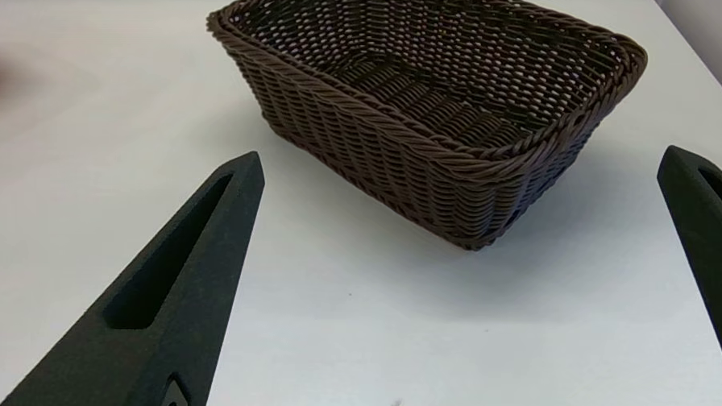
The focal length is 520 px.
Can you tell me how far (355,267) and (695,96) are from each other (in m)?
0.41

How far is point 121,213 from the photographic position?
457mm

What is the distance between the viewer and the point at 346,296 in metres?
0.37

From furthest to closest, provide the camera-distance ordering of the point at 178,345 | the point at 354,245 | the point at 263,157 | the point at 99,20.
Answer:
the point at 99,20, the point at 263,157, the point at 354,245, the point at 178,345

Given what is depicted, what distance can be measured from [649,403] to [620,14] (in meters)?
0.56

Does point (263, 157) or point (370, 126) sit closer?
point (370, 126)

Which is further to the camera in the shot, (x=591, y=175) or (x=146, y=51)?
(x=146, y=51)

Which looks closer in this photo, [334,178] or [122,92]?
[334,178]

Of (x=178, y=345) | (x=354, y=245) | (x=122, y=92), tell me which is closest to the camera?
(x=178, y=345)

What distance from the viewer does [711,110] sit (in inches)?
19.58

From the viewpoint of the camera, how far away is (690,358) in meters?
0.31

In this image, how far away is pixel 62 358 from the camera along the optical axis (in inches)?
3.05

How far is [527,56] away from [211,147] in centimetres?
31.0

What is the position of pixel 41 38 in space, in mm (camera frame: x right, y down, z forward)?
(-424, -221, 729)

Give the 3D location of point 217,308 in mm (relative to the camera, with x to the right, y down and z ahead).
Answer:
(-26, 20, 101)

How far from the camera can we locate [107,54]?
2.234 ft

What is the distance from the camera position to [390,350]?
13.34 inches

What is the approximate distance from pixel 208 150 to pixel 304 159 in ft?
0.32

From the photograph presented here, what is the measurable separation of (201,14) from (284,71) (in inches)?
16.44

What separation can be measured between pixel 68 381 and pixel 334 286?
0.31m

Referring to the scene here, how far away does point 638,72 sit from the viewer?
35.9cm

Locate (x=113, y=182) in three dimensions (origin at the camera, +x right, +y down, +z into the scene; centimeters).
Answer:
(-22.1, -1.9, 48.9)

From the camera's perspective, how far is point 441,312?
0.35m
